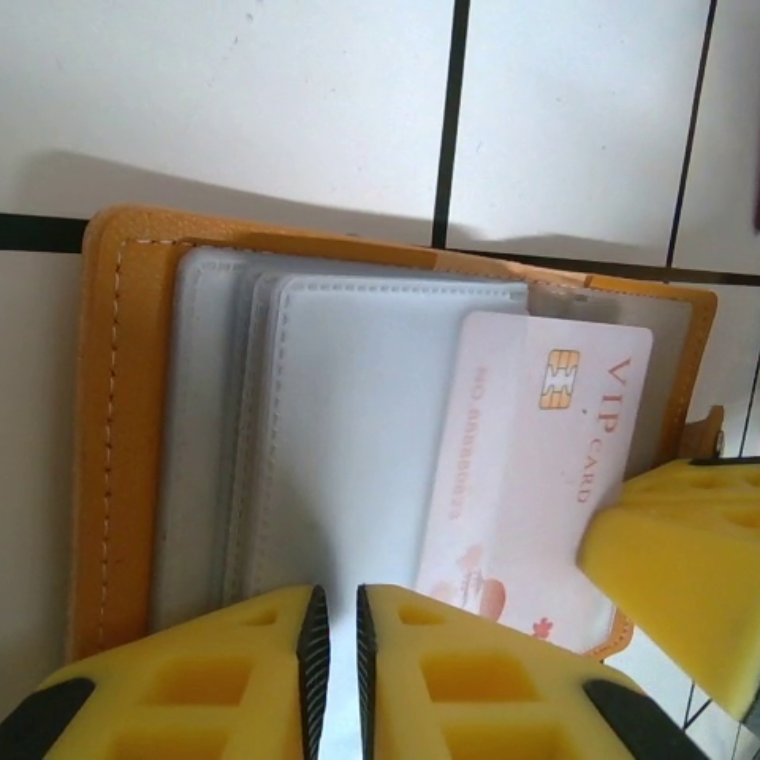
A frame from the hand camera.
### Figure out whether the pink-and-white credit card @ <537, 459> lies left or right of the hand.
right

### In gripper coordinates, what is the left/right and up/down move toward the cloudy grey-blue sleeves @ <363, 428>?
0.4 centimeters right, 2.6 centimeters up

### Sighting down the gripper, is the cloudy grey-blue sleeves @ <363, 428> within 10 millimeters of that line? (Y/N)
N

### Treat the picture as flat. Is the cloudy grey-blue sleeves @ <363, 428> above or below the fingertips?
above

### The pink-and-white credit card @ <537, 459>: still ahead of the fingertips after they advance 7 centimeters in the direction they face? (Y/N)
N

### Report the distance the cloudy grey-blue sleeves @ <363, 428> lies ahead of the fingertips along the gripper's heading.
0.9 centimeters

